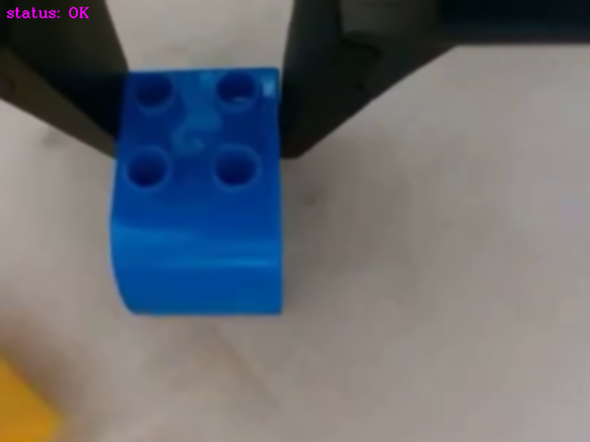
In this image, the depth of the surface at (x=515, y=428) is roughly 90 mm.
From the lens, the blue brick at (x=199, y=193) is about 82 mm away.
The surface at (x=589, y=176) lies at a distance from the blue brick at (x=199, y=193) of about 81 mm.
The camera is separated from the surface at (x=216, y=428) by 92 mm.
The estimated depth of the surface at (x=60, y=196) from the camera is 108 mm.
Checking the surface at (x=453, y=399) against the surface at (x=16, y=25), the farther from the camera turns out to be the surface at (x=453, y=399).
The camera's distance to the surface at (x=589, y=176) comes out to 103 mm.
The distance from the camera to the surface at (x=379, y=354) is 95 mm.
